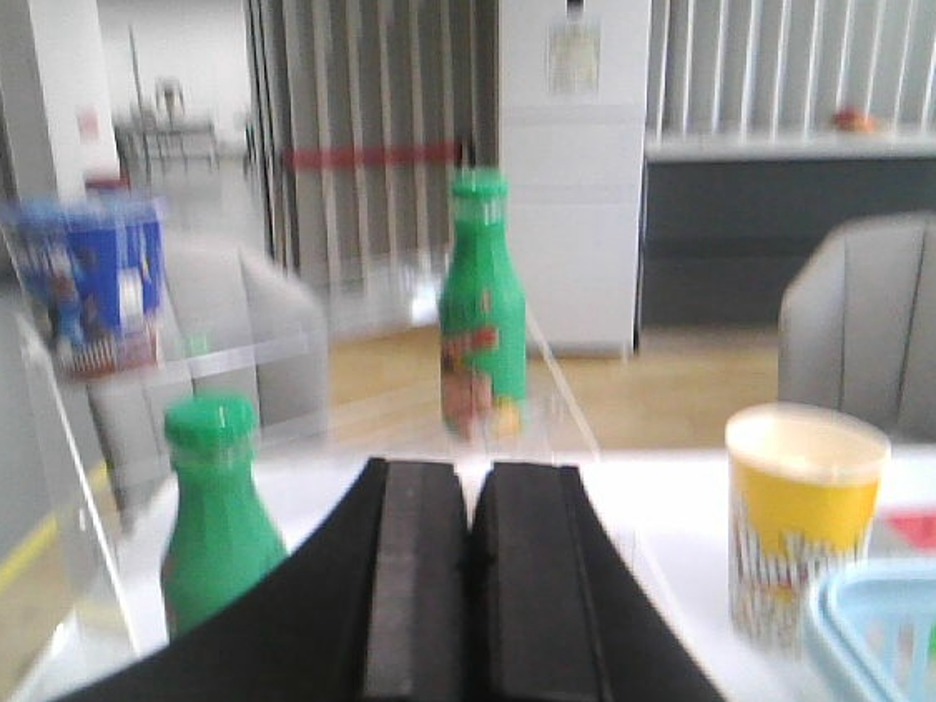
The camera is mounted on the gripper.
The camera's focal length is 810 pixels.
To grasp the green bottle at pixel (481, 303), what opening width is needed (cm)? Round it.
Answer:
Approximately 6 cm.
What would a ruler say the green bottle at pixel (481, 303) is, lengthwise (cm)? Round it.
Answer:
around 19 cm
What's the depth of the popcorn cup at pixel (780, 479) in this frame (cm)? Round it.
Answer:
Estimated at 61 cm.
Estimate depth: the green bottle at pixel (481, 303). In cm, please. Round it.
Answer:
57 cm, roughly.
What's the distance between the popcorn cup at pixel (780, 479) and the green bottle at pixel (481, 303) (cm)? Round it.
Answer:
Somewhere around 26 cm.
